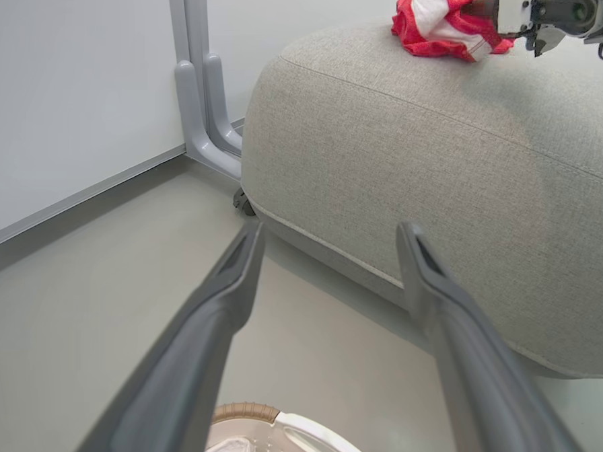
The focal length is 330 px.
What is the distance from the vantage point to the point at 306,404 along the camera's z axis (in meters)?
0.416

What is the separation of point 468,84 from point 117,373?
53.5 centimetres

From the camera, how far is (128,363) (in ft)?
1.407

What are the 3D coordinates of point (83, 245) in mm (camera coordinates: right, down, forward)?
(-359, 32, 554)

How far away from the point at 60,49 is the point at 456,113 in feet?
1.625

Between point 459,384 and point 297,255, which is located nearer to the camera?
point 459,384

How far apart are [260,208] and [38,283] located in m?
0.344

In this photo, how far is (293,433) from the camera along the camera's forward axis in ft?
0.873

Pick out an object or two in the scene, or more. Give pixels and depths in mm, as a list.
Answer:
- grey upright post (199, 83): 632 mm
- grey seat (497, 170): 302 mm

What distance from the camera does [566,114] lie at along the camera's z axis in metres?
0.305

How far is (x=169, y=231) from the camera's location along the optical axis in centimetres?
60.0

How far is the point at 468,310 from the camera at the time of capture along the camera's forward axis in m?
0.075

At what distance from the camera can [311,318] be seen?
1.658 feet

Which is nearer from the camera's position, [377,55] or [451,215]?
[451,215]

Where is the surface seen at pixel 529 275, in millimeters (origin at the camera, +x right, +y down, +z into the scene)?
(234, 51, 320)

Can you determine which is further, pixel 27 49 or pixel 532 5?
pixel 27 49

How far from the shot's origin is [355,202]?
0.391 meters

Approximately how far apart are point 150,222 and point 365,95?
451 millimetres
